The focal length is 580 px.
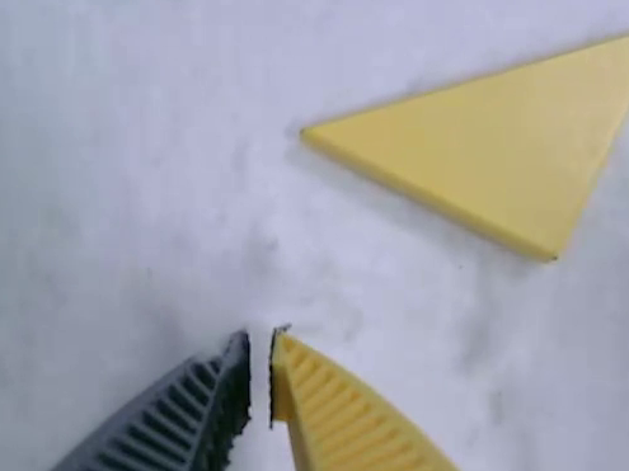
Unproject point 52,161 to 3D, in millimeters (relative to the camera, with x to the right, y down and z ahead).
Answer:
(-63, -18, 135)

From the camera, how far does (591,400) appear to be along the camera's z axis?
0.135 meters

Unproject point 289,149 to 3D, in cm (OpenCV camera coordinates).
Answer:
(-0.6, -2.1, 13.7)

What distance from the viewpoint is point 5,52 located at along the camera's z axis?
0.453 ft

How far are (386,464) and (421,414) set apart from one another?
0.045 m

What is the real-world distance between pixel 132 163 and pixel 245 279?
0.039 meters

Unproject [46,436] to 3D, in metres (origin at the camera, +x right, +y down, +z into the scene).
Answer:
(-0.061, 0.046, 0.128)

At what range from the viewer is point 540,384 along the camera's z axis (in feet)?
0.441

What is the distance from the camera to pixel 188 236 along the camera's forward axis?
13.4 cm

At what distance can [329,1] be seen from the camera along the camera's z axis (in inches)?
5.61

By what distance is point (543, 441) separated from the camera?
0.133 meters

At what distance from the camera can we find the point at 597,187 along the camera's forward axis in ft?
0.460

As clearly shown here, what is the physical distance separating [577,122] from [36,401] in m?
0.138

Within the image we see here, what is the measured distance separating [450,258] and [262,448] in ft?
0.199

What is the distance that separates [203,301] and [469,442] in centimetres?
6.8

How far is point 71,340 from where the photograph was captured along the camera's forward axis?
13.0cm

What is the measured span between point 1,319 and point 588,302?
0.135m

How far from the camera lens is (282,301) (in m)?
0.133
